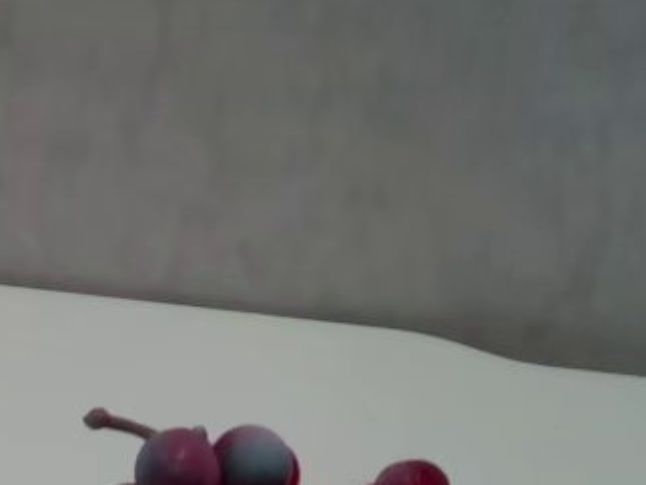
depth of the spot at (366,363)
around 48 cm
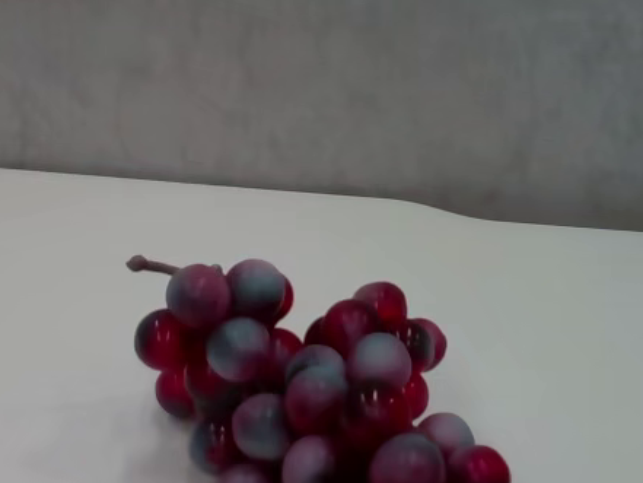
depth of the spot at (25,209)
around 46 cm
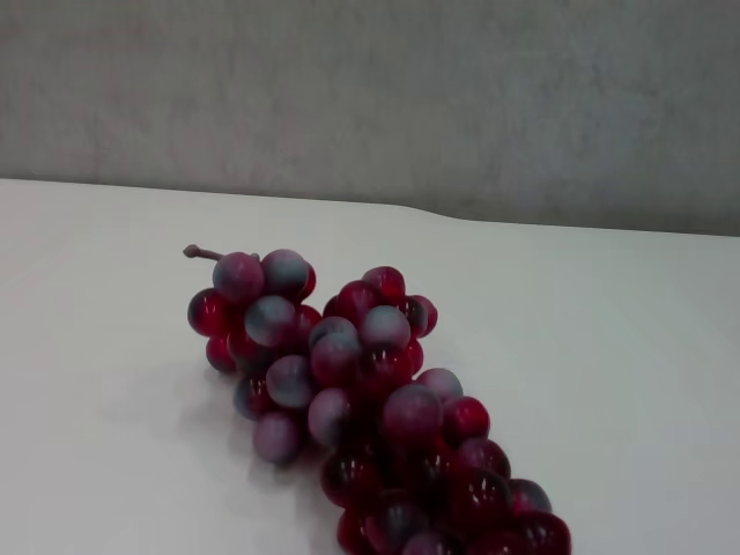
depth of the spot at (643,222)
around 55 cm
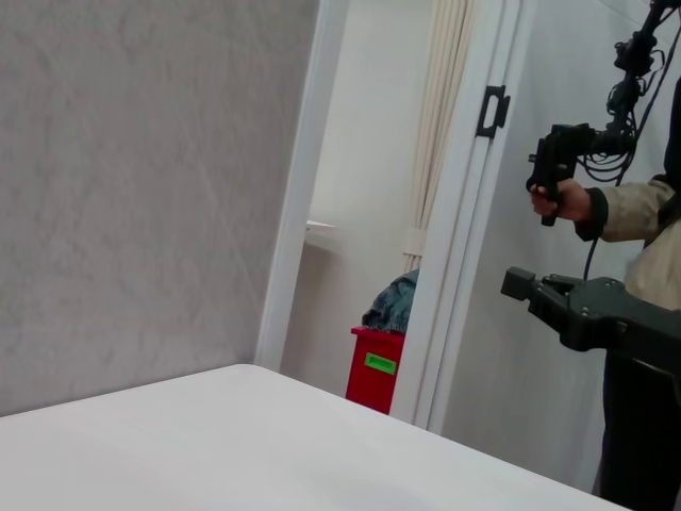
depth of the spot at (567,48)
around 159 cm
